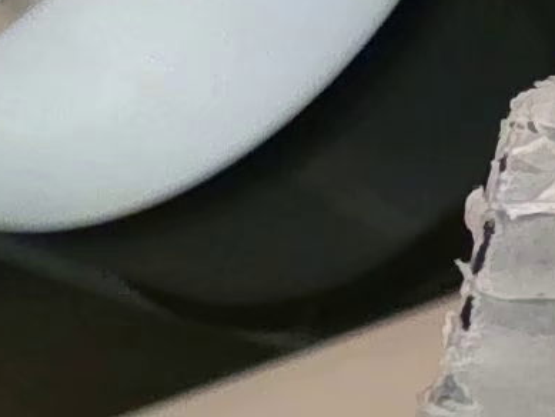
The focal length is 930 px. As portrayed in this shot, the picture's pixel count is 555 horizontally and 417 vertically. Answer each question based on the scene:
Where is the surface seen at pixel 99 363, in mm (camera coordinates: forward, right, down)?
(344, -58, 52)

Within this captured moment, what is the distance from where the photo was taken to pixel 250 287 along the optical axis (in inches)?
12.52

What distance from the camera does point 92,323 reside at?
352mm

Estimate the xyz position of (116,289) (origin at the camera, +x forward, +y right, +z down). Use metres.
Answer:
(0.351, -0.053, 0.028)

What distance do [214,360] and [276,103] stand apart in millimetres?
86

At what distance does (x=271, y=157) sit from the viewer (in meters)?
0.331

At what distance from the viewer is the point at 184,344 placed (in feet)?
1.069

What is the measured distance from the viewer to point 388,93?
1.022ft

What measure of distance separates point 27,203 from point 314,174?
0.323 feet

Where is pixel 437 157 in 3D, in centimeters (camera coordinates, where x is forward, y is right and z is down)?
(29.3, 5.0, -1.6)

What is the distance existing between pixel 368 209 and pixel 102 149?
8.6cm

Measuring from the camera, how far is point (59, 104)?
0.293m

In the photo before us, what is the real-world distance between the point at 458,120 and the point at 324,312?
73mm

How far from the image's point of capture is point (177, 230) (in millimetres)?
344

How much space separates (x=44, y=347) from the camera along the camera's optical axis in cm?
36.1

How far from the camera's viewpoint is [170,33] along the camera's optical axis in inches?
11.00
